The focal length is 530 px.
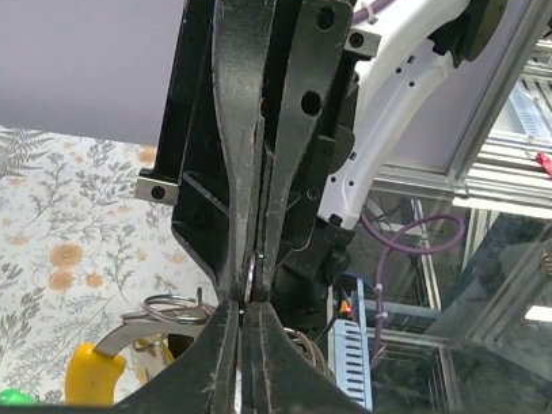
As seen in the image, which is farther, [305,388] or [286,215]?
[286,215]

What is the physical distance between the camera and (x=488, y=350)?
63.8cm

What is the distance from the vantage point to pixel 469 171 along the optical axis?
35.61 inches

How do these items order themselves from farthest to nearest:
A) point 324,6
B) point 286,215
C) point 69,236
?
point 69,236 > point 286,215 > point 324,6

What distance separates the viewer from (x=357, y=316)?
0.645 m

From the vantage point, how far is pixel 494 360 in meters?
0.629

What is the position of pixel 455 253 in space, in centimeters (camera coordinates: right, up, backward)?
(25.3, -6.6, -75.7)

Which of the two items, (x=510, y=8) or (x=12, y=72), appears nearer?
(x=510, y=8)

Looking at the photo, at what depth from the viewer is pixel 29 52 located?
31.07 inches

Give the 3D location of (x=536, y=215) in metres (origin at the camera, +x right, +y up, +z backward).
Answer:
(0.410, -0.014, -0.849)

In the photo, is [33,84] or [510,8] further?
[33,84]

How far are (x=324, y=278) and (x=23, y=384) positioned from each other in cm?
32.9

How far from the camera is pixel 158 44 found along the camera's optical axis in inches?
30.51

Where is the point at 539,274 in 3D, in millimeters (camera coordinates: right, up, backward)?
(370, -96, -750)

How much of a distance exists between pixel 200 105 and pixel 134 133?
2.310 ft

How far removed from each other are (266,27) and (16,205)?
0.613 meters

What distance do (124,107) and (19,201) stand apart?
0.234m

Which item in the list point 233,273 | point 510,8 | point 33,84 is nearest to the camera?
point 233,273

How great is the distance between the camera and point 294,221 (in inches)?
8.88

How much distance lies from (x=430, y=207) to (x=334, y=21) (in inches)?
26.64

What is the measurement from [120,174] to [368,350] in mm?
431

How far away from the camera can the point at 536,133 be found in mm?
1034

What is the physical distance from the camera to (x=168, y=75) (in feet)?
2.647
